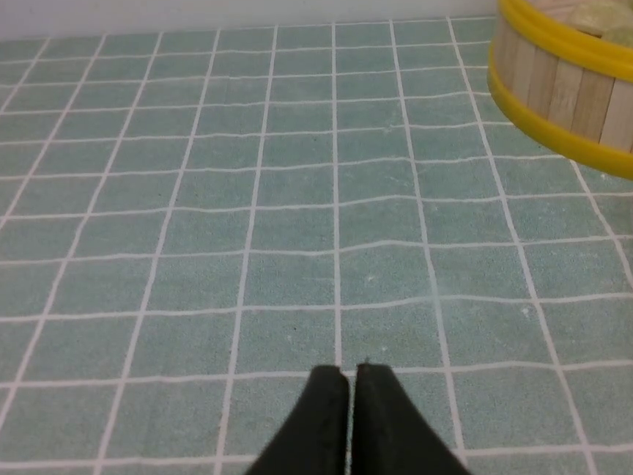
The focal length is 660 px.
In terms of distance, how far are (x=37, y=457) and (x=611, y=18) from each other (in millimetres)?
402

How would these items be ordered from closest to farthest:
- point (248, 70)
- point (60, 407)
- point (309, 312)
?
point (60, 407) → point (309, 312) → point (248, 70)

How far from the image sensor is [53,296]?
33.4 cm

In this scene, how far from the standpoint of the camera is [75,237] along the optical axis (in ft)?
1.203

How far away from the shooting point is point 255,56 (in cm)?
52.5

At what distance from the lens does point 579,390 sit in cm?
27.2

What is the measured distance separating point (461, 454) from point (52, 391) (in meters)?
0.175

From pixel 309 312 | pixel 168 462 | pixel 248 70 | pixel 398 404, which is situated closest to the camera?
pixel 398 404

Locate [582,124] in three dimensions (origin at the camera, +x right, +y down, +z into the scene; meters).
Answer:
(0.153, -0.065, 0.379)

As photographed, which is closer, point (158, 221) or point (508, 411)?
point (508, 411)

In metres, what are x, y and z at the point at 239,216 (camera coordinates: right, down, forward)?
(-0.043, -0.012, 0.373)

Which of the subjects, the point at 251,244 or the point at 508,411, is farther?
the point at 251,244

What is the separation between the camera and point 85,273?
0.344 m

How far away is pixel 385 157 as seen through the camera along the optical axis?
406 mm

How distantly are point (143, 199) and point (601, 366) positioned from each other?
10.26 inches

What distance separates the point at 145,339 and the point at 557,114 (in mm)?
266

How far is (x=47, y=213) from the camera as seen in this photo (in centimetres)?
38.7

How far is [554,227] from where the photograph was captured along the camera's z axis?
34.8 cm

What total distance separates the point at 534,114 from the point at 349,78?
0.143 m

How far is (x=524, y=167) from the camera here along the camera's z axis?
0.391m

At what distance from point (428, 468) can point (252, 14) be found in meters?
0.533

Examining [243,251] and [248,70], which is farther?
[248,70]

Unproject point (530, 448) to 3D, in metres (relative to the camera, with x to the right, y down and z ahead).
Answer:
(0.083, 0.081, 0.252)
